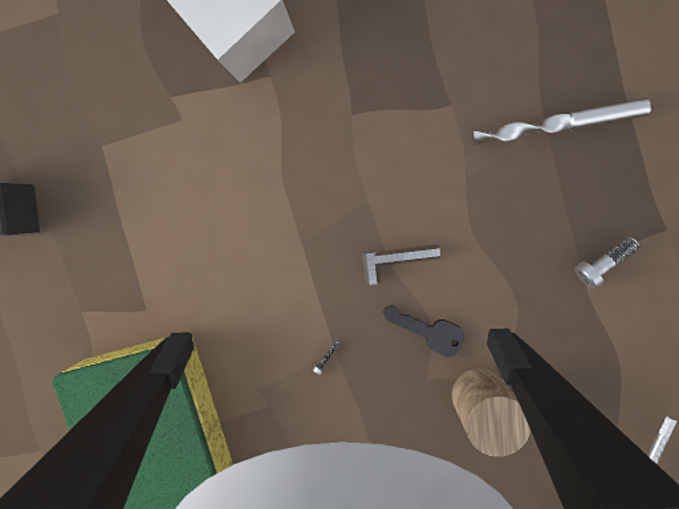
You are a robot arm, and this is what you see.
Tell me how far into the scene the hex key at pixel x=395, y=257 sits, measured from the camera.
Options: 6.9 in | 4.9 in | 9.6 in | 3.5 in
9.6 in

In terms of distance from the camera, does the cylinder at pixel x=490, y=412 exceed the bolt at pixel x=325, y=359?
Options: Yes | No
No

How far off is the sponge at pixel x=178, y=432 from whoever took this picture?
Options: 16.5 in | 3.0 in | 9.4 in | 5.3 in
9.4 in

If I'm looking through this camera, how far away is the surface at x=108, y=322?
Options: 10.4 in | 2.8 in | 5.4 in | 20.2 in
10.4 in

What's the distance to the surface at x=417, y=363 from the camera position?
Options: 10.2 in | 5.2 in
10.2 in

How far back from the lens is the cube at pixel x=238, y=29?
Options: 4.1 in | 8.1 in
8.1 in

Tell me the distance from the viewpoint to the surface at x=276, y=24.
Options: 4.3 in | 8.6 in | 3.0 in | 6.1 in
8.6 in

